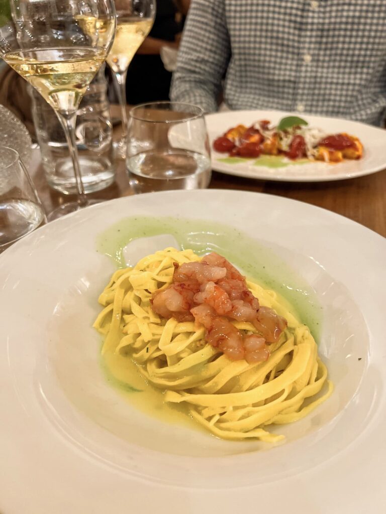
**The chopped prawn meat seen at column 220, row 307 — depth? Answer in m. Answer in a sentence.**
Looking through the camera, the chopped prawn meat seen at column 220, row 307 is about 0.389 metres away.

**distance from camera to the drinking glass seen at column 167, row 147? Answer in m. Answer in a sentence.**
In this image, the depth of the drinking glass seen at column 167, row 147 is roughly 0.521 metres.

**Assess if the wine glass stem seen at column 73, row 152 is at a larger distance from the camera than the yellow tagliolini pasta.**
yes

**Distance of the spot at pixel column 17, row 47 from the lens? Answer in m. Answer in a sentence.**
The camera sees the spot at pixel column 17, row 47 at a depth of 0.435 metres.

